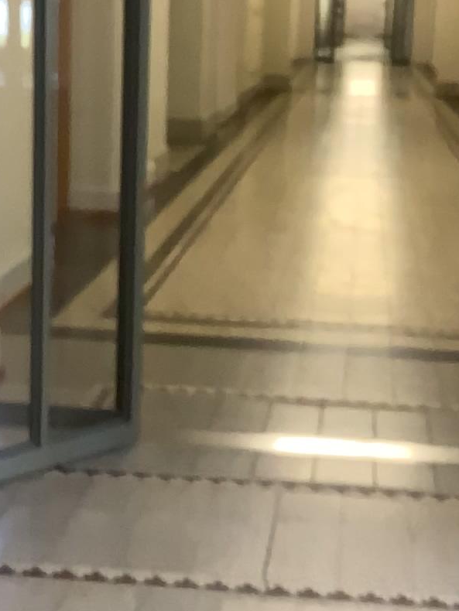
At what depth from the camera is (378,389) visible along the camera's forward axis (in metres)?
4.98

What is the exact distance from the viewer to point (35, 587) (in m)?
3.32

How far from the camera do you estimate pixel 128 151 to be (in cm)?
428

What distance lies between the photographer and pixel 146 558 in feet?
11.5

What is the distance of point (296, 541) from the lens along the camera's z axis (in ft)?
11.9
